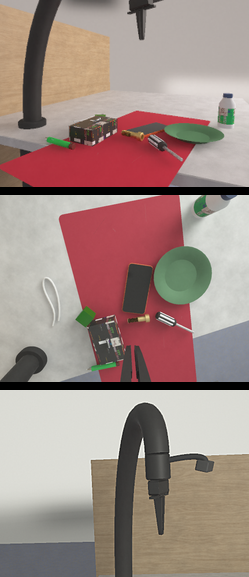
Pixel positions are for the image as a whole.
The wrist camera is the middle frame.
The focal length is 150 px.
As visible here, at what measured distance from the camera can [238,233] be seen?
0.421 m

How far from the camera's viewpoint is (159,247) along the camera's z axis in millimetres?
422

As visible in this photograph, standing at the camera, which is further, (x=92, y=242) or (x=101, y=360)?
(x=101, y=360)

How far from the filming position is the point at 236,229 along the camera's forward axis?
0.419 meters

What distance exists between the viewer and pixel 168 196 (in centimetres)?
39.5

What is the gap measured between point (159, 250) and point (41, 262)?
0.337 meters

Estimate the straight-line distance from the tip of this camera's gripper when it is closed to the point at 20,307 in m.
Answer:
0.431

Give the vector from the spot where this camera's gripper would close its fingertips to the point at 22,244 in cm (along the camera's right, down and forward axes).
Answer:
(-28.8, -18.7, 24.8)

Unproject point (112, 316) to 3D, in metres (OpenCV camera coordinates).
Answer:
(-0.037, 0.084, 0.453)

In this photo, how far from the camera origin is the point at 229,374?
153.8 centimetres

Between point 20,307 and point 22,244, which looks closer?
point 22,244

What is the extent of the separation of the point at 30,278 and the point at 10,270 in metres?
0.057

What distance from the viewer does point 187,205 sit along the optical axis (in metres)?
0.401

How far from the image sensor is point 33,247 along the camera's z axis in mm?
413

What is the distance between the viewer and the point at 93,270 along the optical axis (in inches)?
16.98

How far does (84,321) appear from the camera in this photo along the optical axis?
42.4cm

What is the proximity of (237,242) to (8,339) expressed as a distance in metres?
0.747

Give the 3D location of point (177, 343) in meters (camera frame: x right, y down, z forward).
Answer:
(0.176, 0.180, 0.491)

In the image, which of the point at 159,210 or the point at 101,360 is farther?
the point at 101,360

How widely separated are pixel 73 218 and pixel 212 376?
6.213ft

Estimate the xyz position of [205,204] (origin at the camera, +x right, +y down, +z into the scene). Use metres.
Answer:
(0.184, -0.191, 0.341)

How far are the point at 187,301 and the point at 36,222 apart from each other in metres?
0.476

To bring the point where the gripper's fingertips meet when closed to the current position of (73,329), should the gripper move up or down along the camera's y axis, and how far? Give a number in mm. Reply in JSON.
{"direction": "down", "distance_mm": 64}

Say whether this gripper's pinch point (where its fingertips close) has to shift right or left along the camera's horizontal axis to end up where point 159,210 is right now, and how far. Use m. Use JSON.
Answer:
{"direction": "right", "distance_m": 0.085}

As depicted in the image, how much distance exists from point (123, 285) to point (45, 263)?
23.1 centimetres
